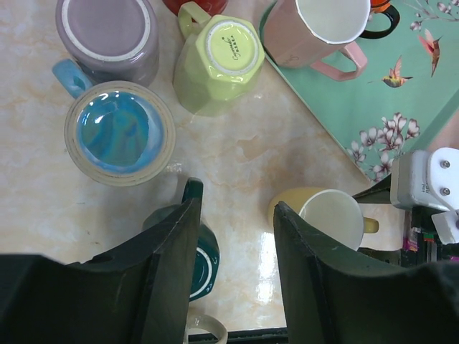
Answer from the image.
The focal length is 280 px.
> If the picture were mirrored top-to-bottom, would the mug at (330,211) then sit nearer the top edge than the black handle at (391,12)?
yes
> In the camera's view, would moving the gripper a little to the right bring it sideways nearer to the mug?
yes
